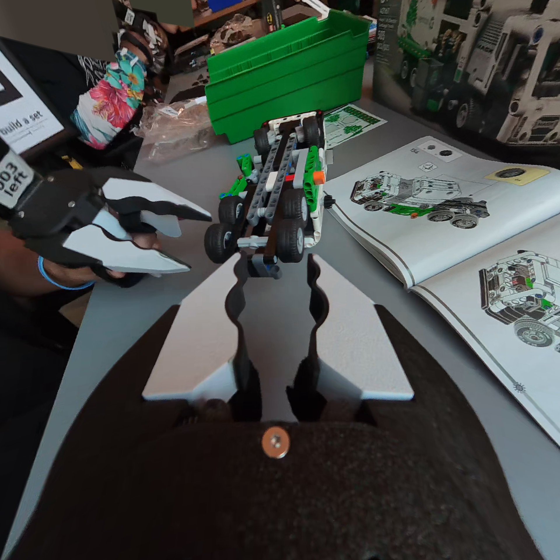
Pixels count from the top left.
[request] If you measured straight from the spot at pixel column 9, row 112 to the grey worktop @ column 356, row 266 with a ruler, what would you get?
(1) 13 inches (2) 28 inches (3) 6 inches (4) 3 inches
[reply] (2) 28 inches
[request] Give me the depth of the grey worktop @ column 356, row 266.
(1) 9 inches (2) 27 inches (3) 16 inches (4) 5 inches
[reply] (1) 9 inches
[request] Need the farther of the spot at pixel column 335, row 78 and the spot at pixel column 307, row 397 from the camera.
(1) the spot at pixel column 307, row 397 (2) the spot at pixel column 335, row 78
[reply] (2) the spot at pixel column 335, row 78
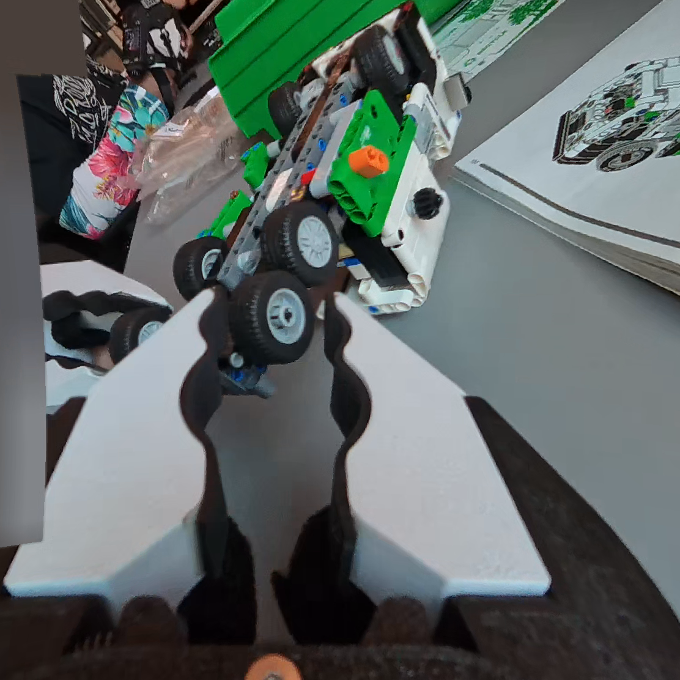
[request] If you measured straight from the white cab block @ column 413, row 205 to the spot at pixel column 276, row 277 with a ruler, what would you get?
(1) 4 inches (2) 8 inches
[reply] (1) 4 inches
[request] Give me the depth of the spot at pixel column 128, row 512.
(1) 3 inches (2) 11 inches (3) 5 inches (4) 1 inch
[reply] (1) 3 inches
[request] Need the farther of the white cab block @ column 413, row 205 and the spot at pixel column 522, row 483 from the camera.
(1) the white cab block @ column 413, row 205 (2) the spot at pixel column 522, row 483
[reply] (1) the white cab block @ column 413, row 205
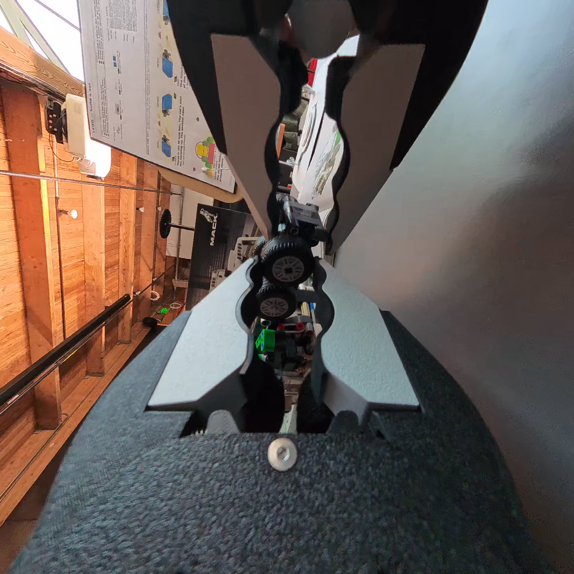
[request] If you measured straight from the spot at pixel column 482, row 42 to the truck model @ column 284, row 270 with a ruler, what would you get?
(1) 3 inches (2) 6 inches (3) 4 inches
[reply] (2) 6 inches
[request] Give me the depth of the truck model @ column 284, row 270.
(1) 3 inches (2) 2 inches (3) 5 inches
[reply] (3) 5 inches
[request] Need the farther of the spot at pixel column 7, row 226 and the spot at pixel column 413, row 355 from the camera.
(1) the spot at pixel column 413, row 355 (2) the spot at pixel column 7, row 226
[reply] (2) the spot at pixel column 7, row 226
